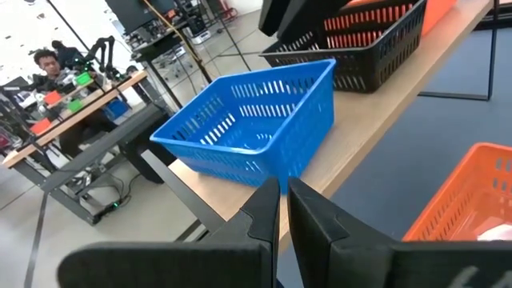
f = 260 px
Operator: Calculate the gripper-frame translation, excluding approach, that aligns the gripper with the black basket near (354,33). Use centimetres.
Robot: You point straight at the black basket near (354,33) after moving 11.0 centimeters right and 7.9 centimeters up.
